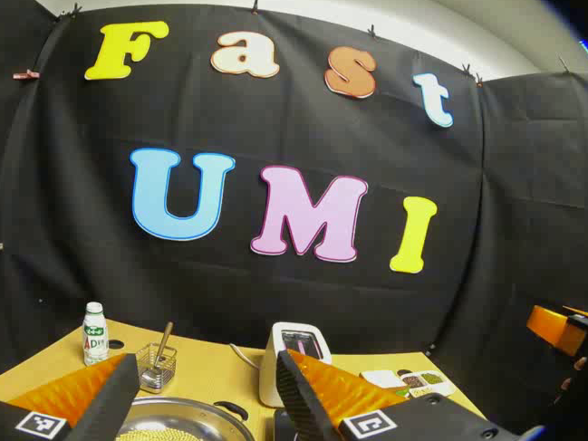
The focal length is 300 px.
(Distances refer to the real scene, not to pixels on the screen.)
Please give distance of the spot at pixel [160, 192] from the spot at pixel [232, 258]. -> I get 32.7cm.
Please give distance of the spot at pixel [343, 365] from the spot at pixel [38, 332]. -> I get 105.8cm.
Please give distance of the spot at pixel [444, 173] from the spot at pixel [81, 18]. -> I get 160.2cm.
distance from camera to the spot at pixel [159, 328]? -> That's 85.9cm.
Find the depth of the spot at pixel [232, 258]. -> Roughly 90.3cm.
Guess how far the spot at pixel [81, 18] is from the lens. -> The camera is 67.2cm from the spot at pixel [81, 18].
